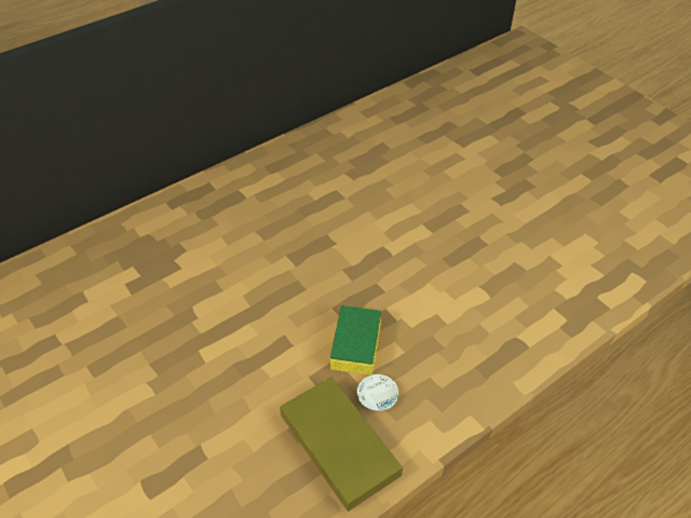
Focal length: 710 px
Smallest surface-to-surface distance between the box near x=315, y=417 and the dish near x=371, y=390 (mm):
15
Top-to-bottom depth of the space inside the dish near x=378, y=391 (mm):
9
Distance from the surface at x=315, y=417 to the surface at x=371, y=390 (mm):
96
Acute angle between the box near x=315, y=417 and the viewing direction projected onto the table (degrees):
35
